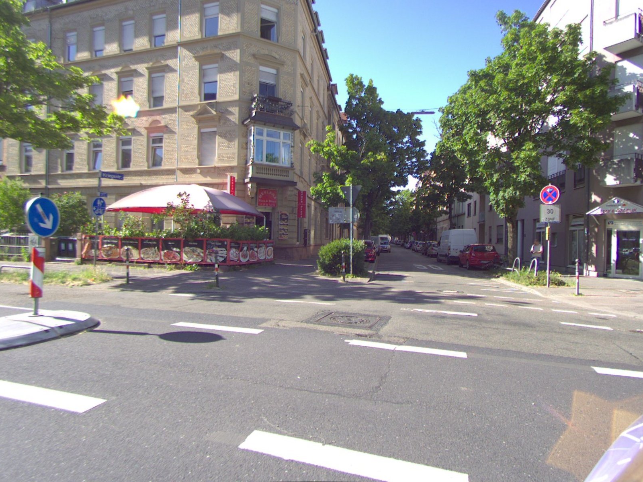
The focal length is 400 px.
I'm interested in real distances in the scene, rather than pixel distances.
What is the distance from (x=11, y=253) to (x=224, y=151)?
11717mm

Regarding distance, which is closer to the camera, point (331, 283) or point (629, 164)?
point (331, 283)

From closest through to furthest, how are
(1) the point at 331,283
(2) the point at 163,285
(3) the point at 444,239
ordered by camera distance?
(2) the point at 163,285 → (1) the point at 331,283 → (3) the point at 444,239

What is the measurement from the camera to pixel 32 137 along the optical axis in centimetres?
1311

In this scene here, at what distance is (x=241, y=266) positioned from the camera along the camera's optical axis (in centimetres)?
1695

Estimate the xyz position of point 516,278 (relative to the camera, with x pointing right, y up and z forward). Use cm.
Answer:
(748, -140, 1553)

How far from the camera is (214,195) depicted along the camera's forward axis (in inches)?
733

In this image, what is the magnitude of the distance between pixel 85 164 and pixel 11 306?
69.3ft

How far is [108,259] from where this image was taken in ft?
58.7

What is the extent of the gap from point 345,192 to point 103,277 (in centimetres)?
865

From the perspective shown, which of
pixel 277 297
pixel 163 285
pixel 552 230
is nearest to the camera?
pixel 277 297

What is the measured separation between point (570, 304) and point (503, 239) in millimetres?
18422

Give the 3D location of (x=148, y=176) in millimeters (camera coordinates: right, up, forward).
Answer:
(-10571, 3809, 24061)

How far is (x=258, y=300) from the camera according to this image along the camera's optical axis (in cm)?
896

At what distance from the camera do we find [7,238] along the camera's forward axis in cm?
1946

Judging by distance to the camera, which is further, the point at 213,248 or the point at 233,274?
the point at 213,248

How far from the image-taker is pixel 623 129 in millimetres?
17398

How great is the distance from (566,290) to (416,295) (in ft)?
18.0

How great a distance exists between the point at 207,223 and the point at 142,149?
1113 centimetres

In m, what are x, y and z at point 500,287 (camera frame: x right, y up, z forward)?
(5.91, -1.47, 13.32)

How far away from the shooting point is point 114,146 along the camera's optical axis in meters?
24.8

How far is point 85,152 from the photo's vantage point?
84.1 feet

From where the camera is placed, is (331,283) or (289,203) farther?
(289,203)
